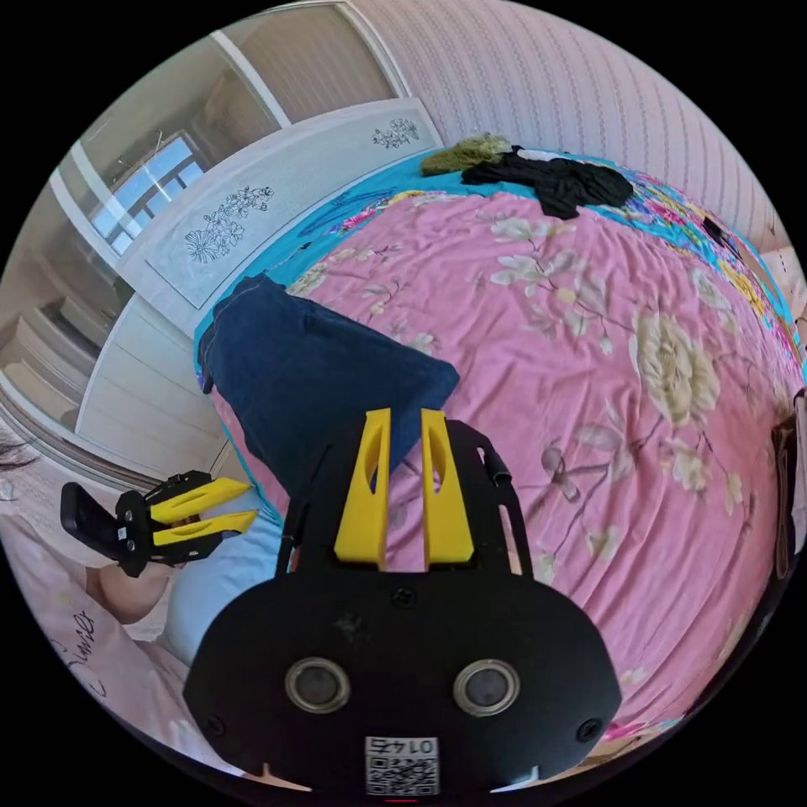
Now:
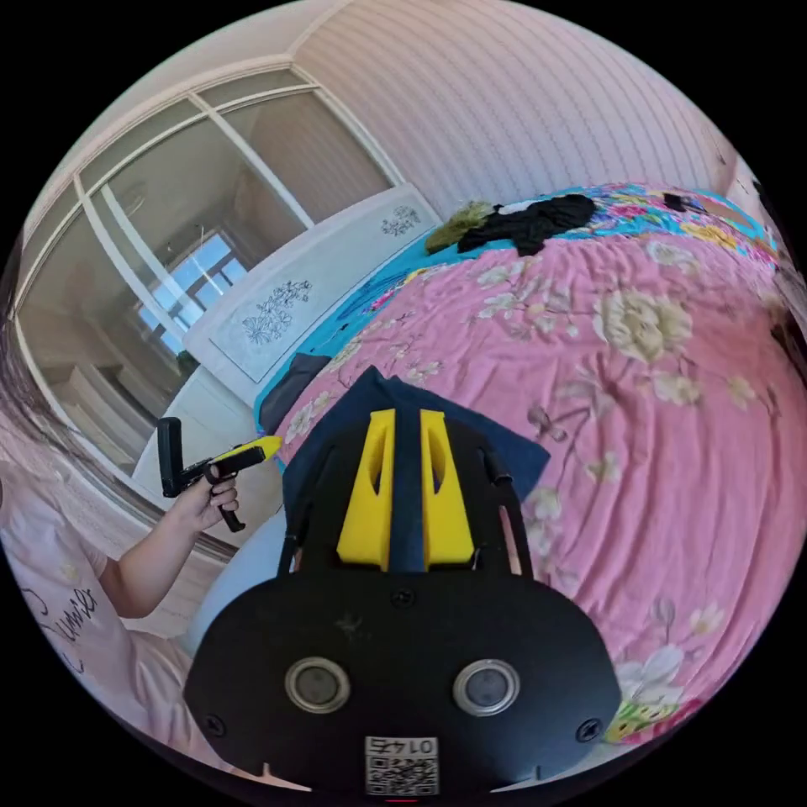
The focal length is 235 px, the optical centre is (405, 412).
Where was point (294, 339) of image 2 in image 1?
[245, 255]
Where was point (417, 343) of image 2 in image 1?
[402, 295]
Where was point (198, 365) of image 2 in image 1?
[133, 293]
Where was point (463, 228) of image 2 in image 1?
[472, 158]
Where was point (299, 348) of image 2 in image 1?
[249, 268]
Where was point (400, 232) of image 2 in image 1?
[393, 145]
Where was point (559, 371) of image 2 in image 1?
[586, 405]
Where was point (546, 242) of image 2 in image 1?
[580, 210]
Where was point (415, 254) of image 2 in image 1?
[407, 172]
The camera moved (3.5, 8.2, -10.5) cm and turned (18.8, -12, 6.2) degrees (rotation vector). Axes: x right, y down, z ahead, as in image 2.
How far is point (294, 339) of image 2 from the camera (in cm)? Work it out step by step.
Same point in image 1: (245, 255)
Lens distortion: too large to triangulate
Depth: about 116.0 cm
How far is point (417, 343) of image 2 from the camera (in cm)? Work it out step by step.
Same point in image 1: (402, 295)
Lens distortion: too large to triangulate
Depth: about 50.0 cm
